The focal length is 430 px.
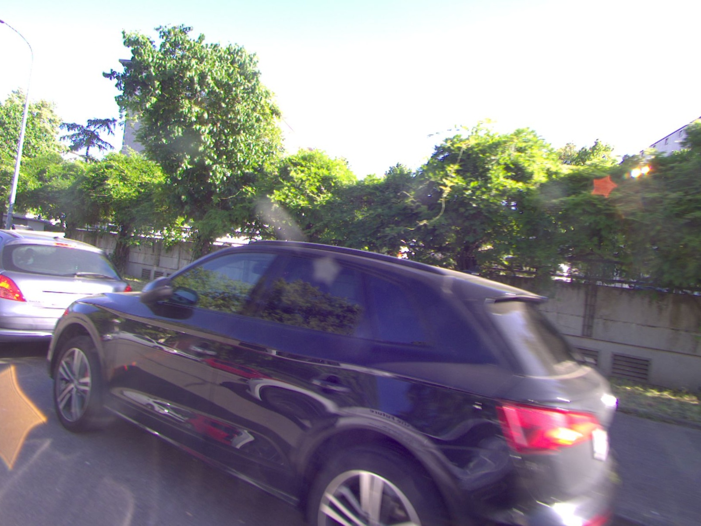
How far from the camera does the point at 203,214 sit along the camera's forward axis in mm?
12552

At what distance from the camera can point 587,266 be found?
8.63 metres

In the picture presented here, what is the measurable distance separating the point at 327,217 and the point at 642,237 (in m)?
6.70

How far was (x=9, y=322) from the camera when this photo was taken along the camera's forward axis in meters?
4.96

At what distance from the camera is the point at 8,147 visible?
21.9 meters

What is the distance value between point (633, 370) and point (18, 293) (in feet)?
32.0

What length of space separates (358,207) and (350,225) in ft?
1.65

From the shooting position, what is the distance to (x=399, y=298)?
2.37 m

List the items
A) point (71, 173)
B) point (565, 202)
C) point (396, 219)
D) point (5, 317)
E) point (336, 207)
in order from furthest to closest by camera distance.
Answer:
1. point (71, 173)
2. point (336, 207)
3. point (396, 219)
4. point (565, 202)
5. point (5, 317)

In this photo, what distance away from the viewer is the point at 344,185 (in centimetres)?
1127

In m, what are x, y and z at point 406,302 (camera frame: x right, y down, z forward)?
(0.29, 0.20, 2.22)

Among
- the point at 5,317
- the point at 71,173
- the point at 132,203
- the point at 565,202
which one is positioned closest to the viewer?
the point at 5,317

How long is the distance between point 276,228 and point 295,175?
227 cm

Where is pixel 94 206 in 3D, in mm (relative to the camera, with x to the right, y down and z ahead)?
(-10852, -2296, 19182)

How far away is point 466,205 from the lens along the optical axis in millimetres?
8172

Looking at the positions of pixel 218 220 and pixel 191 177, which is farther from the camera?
pixel 191 177

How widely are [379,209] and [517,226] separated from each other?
328cm

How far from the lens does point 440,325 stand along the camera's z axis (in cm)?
201

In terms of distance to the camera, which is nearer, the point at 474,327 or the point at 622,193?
the point at 474,327

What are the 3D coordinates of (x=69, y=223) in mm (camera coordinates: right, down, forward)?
(-12168, -1636, 19586)

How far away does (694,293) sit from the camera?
7.33 meters

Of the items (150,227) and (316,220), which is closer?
(316,220)

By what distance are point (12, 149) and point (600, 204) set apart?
25774 mm
